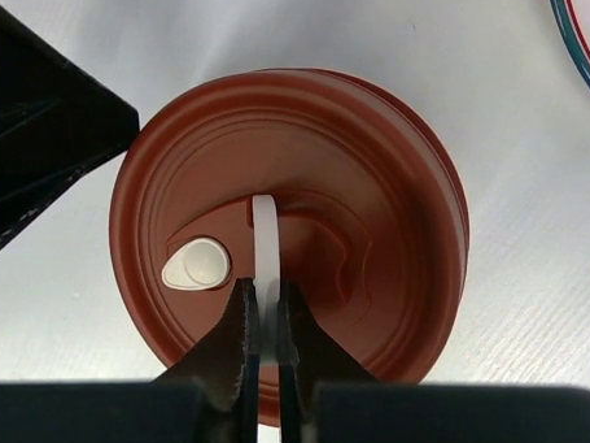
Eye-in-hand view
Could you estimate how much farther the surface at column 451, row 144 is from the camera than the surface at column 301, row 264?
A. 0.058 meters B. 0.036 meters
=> A
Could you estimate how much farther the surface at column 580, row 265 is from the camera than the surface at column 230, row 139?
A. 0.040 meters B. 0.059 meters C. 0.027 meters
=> B
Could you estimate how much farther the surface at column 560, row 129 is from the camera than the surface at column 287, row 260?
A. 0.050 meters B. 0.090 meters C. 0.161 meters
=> A
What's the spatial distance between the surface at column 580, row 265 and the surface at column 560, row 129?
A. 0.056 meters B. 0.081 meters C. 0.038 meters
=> A
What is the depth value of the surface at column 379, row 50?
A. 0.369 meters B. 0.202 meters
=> B
